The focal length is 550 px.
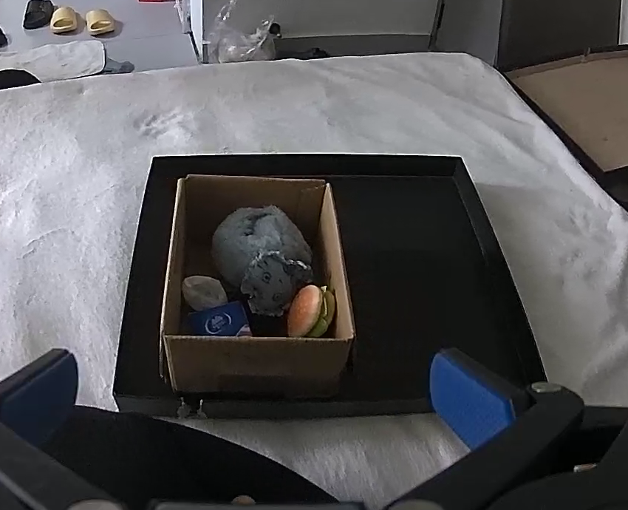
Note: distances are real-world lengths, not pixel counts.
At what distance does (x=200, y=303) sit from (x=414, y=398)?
0.206 meters

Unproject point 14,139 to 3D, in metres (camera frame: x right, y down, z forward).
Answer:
(-0.432, -0.165, 0.697)

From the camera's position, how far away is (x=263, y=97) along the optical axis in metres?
0.820

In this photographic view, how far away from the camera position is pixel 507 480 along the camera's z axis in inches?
2.76

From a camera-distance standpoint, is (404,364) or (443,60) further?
(443,60)

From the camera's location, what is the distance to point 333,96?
83.5cm

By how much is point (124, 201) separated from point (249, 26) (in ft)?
4.036

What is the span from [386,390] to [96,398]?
0.259 m

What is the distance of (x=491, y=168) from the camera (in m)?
0.741

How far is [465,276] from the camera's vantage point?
0.589 meters

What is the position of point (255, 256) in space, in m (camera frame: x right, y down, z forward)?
(-0.053, 0.001, 0.490)

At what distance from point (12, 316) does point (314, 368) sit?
1.014 ft

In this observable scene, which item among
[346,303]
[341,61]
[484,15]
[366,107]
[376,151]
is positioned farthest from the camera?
[484,15]

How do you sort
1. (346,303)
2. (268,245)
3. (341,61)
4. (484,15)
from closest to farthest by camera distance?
1. (346,303)
2. (268,245)
3. (341,61)
4. (484,15)

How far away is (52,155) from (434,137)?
546 millimetres

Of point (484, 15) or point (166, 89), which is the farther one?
point (484, 15)

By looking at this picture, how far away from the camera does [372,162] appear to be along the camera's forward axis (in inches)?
26.56

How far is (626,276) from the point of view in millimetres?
600

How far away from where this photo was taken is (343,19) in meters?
1.801

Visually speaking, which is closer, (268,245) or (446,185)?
(268,245)

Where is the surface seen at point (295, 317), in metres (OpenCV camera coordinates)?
(-0.016, 0.054, 0.474)

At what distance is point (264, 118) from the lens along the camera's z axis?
2.556 ft

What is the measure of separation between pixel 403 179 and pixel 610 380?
0.353 m
